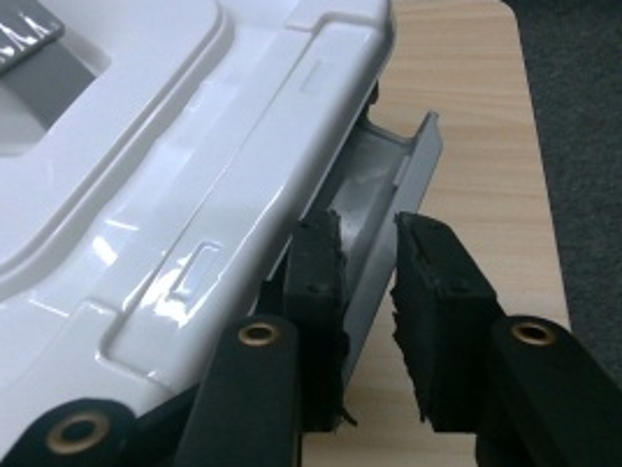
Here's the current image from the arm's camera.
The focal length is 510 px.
Work out how far the spot at [372, 410] is from the camera's viewpoint. Give it in cm. Reply in plain English.
It's about 19.7 cm away.

How far off is the spot at [565, 389] from whoever took this picture (cm)? Reply in plain English.
That's 5.8 cm.

Work out how far the spot at [537, 261] is from the camera's viewpoint. Give it in cm. Reply in plain English.
About 22.1 cm from the camera.

what's the gap in depth from the spot at [309, 303] to the spot at [597, 256]
Give it in cm. Reply in plain English.
That's about 80.3 cm.

closest to cam between the spot at [103, 365] and the spot at [620, 31]? Reply in plain English.
I'd say the spot at [103, 365].

